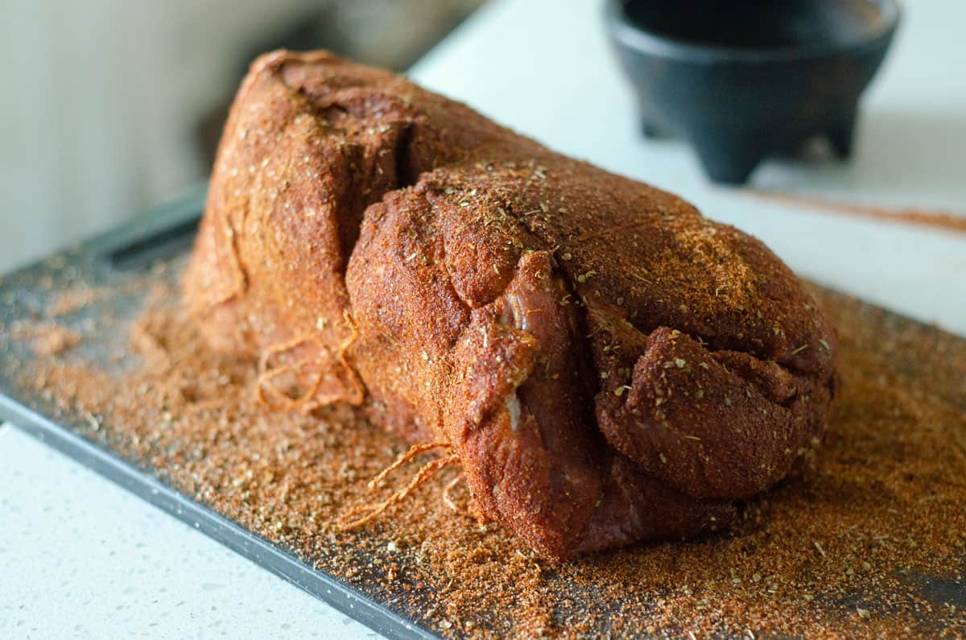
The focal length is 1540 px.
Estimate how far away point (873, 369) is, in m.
0.585
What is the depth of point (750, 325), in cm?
49.0
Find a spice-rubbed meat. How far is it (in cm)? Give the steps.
Position in the image: (504, 308)
Endpoints: (214, 168), (798, 453)
Size in pixels = sqrt((798 - 214)^2 + (453 - 168)^2) = 650 px
Actual size: about 21.0 cm
Distance from the camera = focal length * actual size / size in pixels = 1540 * 21.0 / 650 = 49.8 cm
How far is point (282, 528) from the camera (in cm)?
50.8
